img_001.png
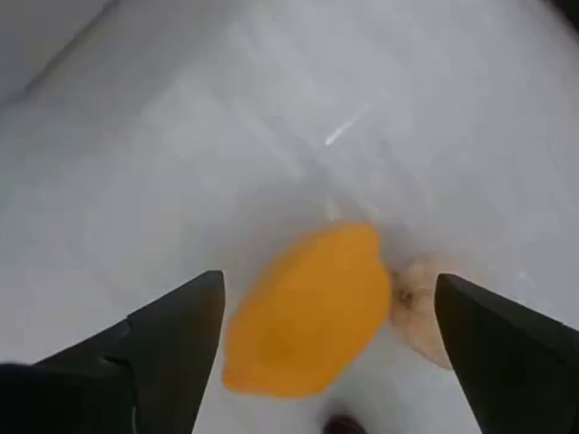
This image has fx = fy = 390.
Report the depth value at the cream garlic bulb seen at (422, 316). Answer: about 14.7 cm
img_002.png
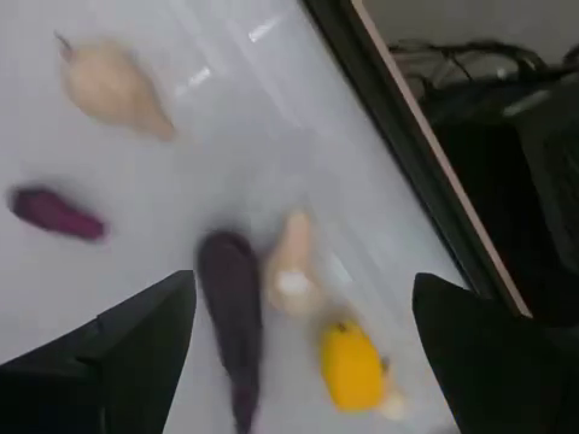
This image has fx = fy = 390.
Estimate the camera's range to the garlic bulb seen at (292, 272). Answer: about 25.9 cm
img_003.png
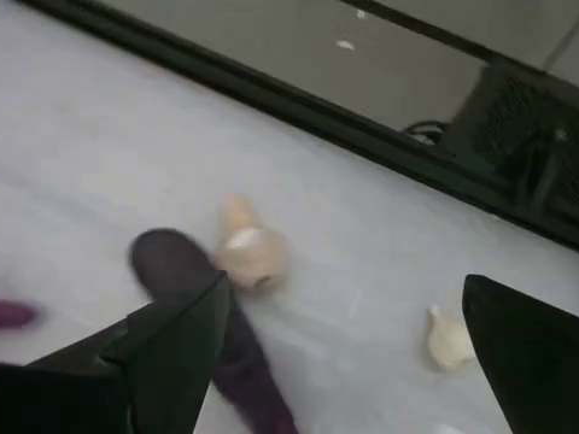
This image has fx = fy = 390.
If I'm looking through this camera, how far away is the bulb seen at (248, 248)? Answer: about 22.4 cm
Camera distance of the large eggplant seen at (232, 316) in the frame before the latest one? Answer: about 25.9 cm
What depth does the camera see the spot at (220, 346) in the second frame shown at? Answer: about 27.2 cm
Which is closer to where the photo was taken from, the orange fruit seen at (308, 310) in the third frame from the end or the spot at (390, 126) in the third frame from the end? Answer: the orange fruit seen at (308, 310) in the third frame from the end
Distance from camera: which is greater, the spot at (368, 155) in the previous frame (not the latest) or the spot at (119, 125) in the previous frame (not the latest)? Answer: the spot at (368, 155) in the previous frame (not the latest)
